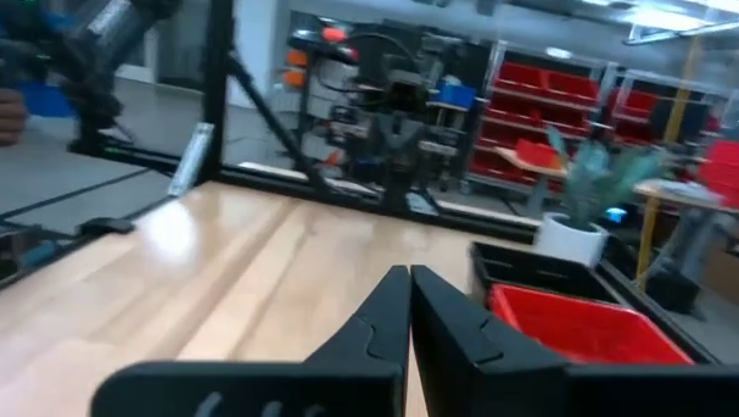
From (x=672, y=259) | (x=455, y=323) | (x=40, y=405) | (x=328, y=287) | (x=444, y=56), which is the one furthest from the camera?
(x=672, y=259)

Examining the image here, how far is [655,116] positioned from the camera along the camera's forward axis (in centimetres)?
383.4

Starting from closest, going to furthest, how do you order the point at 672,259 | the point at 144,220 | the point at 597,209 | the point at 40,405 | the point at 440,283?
1. the point at 440,283
2. the point at 40,405
3. the point at 144,220
4. the point at 597,209
5. the point at 672,259

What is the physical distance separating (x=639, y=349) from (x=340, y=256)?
0.353 meters

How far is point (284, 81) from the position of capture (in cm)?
257.3

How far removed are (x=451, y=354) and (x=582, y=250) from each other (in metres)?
0.667

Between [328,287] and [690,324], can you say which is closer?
[328,287]

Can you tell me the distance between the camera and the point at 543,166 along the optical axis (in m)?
2.358

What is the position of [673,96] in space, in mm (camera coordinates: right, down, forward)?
(3128, -1145, 4041)

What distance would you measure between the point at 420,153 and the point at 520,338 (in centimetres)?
47.6

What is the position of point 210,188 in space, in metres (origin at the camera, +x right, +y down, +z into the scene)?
(-0.291, -0.036, 0.717)

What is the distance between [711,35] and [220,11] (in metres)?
5.171

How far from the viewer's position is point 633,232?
10.017 ft

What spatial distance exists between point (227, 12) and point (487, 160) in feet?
12.923

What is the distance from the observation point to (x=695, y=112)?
12.167ft

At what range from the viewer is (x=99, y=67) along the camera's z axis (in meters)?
0.704

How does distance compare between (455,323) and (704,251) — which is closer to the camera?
(455,323)

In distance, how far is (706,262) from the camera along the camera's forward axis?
315.0 cm

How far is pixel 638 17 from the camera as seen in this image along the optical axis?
4.045 meters

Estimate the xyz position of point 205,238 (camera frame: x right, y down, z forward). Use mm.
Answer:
(-219, 40, 523)

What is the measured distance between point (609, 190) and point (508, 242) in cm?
19.3

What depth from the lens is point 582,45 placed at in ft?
13.690

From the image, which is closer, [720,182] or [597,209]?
[597,209]
